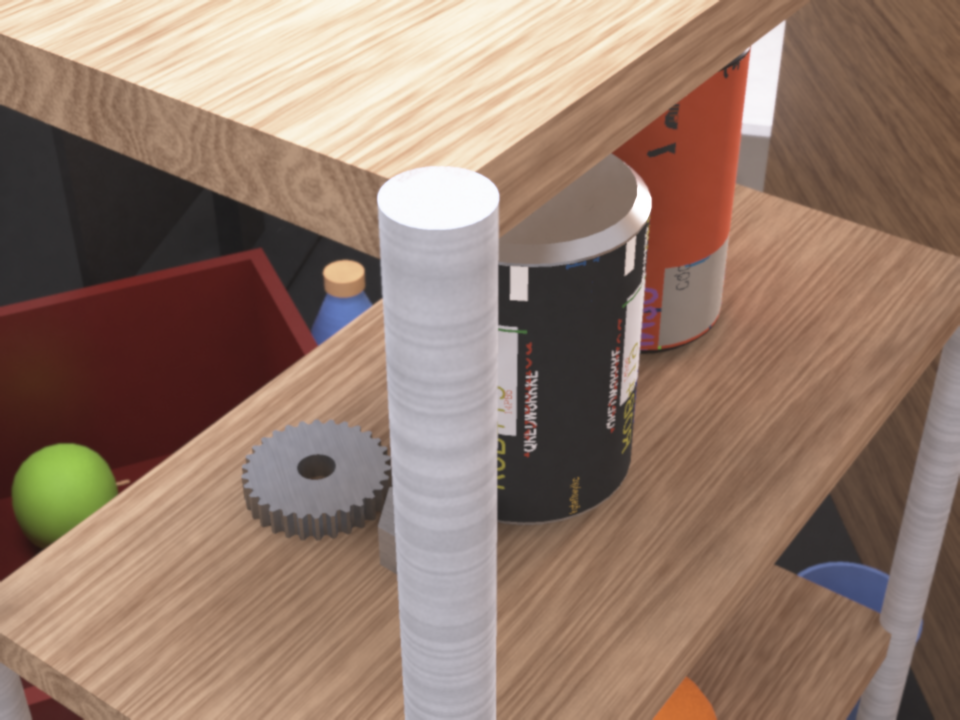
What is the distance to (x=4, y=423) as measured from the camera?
1111 millimetres

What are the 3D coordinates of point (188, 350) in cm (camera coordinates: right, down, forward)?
(-22.7, -0.7, 114.2)

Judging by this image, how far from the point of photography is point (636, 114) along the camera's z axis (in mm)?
287

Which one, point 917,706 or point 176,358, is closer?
point 917,706

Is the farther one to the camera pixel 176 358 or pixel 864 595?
pixel 176 358

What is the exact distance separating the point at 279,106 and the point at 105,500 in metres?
0.854

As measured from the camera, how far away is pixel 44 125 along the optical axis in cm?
164.6

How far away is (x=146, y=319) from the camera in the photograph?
1110 millimetres

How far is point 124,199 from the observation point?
47.29 inches

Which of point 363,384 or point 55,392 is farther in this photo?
point 55,392

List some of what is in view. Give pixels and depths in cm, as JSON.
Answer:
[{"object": "gear", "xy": [321, 500], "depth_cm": 48.0}]

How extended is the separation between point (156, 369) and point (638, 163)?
70.8cm

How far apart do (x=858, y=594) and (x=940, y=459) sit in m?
0.339

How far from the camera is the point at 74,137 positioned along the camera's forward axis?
1.105 m

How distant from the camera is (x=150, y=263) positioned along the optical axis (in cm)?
140.3

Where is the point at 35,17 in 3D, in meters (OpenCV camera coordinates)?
(-0.089, -0.069, 0.294)

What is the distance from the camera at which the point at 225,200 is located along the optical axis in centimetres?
137.3

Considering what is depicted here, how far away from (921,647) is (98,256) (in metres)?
0.911
